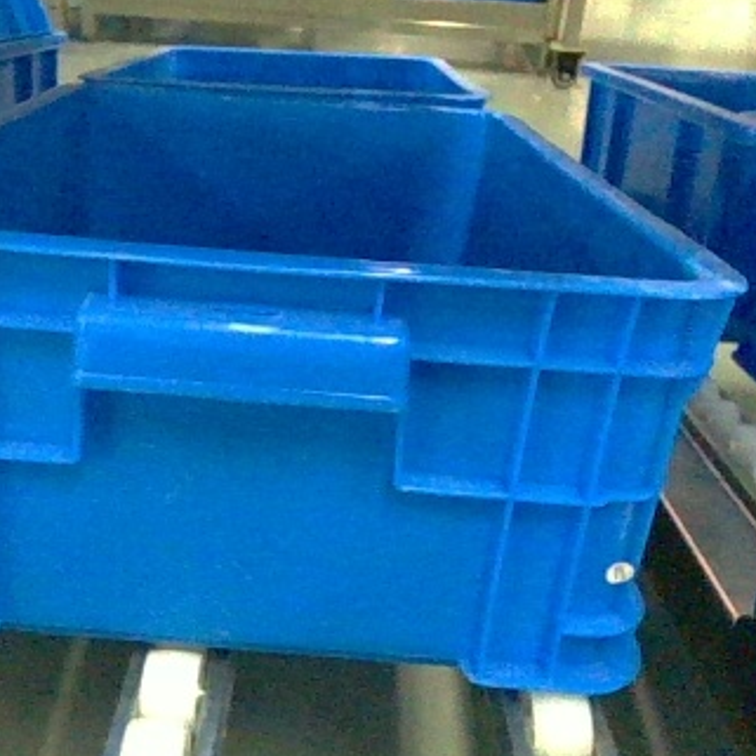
**What's the approach distance from the fingertips to the large blue container near x=319, y=375 (cm)? A rough figure will do.**
18 cm

